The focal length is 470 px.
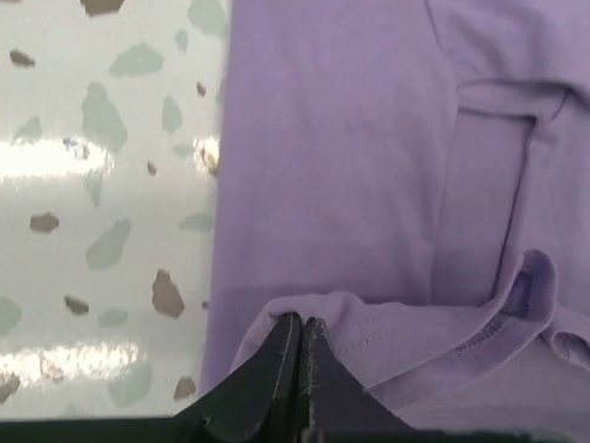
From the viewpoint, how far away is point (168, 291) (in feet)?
0.66

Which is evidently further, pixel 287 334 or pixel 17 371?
pixel 17 371

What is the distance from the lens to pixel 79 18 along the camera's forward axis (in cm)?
19.0

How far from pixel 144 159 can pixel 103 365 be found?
0.09 m

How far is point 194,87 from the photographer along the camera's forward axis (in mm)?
197

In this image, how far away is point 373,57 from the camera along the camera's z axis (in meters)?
0.20

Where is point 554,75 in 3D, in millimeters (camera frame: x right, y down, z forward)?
(115, -65, 202)

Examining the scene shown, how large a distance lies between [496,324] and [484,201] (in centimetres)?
6.7

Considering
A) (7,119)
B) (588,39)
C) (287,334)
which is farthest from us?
(588,39)

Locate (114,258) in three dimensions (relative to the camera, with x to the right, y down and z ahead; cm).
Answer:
(-7.4, 1.6, 19.6)

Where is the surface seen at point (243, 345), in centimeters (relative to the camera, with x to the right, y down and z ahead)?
(-2.0, 4.8, 18.3)

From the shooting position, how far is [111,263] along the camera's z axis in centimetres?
19.6

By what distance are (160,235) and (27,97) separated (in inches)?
2.82

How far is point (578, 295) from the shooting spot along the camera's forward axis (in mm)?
221

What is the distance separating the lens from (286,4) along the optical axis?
0.20m

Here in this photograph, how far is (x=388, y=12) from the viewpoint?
199 mm

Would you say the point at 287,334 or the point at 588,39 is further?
the point at 588,39

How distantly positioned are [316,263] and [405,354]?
58 mm

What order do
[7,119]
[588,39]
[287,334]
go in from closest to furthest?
[287,334] → [7,119] → [588,39]

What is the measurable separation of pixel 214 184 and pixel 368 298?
83 mm

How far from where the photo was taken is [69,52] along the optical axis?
0.19 metres

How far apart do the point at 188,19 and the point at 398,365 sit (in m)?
0.16

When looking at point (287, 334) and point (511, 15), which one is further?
point (511, 15)
